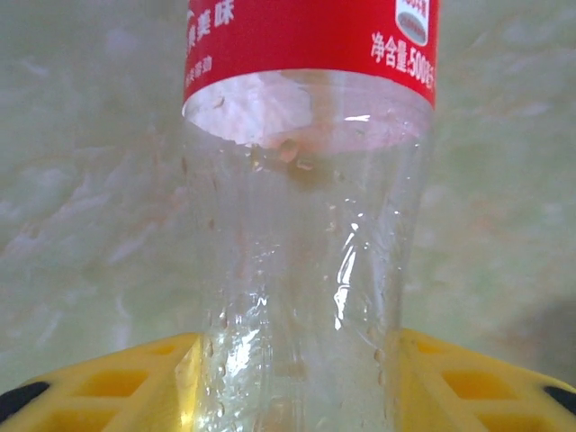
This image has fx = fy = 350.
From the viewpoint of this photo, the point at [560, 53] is 25 centimetres away.
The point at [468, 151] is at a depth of 22 centimetres.
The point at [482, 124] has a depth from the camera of 23 centimetres.
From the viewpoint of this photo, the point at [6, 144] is 19 centimetres away.
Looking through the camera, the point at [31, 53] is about 21 centimetres away.
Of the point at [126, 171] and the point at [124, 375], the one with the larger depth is the point at [126, 171].
